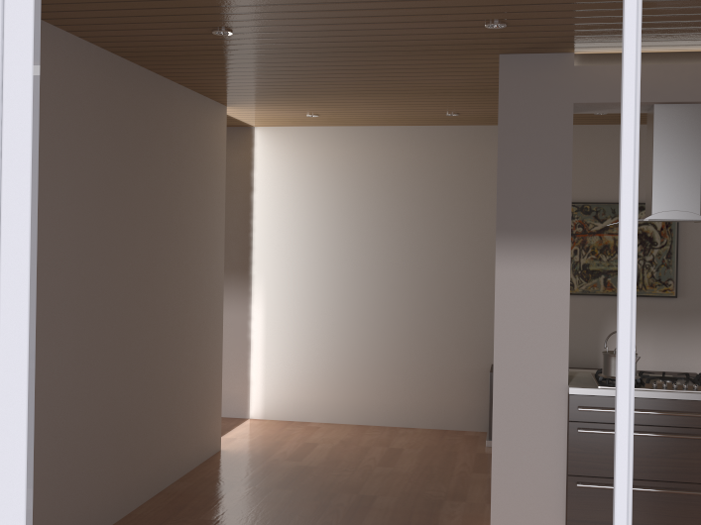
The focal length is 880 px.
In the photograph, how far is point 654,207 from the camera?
4718mm

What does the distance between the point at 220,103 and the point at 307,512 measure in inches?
124

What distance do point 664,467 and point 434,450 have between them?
2.68 meters

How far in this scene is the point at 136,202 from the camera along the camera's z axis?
5.31 meters

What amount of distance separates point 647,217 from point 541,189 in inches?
23.0

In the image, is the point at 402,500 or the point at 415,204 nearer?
the point at 402,500

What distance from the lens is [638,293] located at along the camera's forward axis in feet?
24.5

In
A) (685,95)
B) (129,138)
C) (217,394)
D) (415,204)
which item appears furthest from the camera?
(415,204)

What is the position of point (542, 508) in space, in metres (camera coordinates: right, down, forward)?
(1.04, 1.34, 4.79)

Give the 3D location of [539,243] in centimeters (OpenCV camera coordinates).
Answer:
(103, -11, 476)

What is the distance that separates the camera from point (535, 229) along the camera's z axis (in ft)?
15.6

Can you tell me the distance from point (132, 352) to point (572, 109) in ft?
9.58

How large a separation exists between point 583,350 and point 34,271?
6556mm

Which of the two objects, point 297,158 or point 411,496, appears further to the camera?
point 297,158

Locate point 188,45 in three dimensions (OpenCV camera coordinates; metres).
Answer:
(-0.87, -1.17, 4.70)

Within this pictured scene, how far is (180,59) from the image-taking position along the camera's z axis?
511cm

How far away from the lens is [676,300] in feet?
24.4

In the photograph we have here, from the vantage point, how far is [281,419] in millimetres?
8114

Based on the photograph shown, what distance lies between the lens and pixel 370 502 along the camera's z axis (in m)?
5.62

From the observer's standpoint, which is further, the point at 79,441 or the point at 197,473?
the point at 197,473

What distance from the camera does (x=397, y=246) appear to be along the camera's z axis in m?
7.87

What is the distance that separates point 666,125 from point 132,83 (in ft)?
10.0

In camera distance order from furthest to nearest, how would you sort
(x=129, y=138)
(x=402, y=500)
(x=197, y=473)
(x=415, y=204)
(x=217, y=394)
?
(x=415, y=204), (x=217, y=394), (x=197, y=473), (x=402, y=500), (x=129, y=138)
